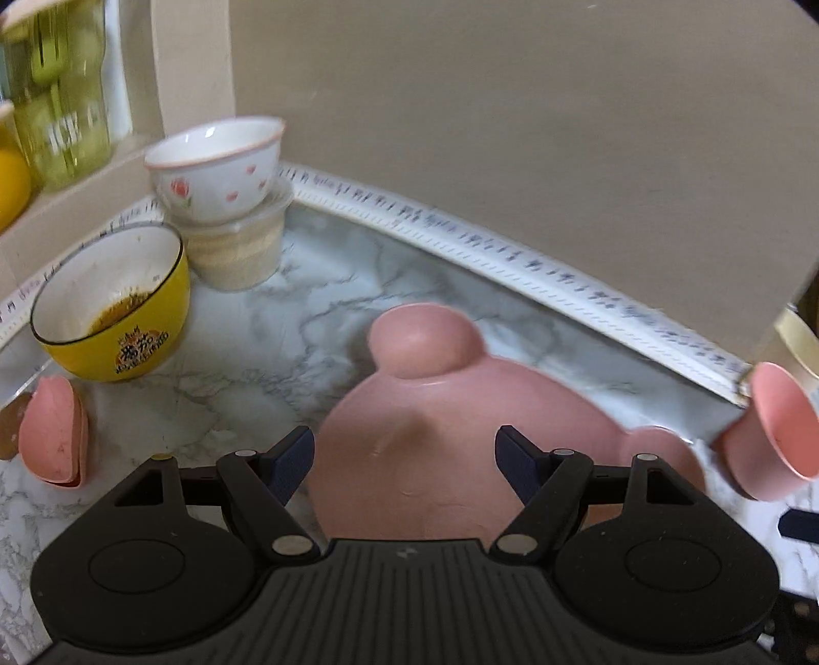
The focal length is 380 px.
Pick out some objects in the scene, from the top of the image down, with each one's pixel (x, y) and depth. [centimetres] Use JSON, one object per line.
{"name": "white floral bowl", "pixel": [216, 172], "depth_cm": 21.1}
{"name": "clear plastic container", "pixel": [242, 253], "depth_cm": 27.9}
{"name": "yellow enamel bowl", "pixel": [151, 259], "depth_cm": 25.5}
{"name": "pink bear-shaped plate", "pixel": [408, 453], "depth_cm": 20.9}

